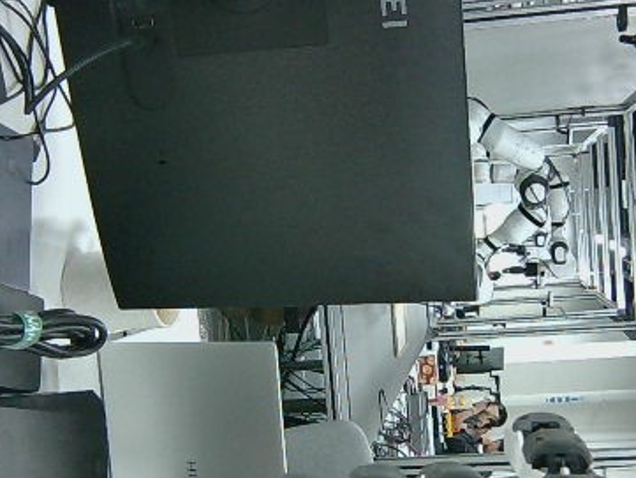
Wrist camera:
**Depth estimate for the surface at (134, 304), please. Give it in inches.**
31.3

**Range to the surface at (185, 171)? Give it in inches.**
28.8

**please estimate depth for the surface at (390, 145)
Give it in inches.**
26.7

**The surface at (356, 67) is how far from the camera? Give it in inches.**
26.2

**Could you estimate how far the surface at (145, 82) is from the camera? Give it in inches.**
28.2

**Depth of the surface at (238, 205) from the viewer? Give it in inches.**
28.7

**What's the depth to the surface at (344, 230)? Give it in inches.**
28.0

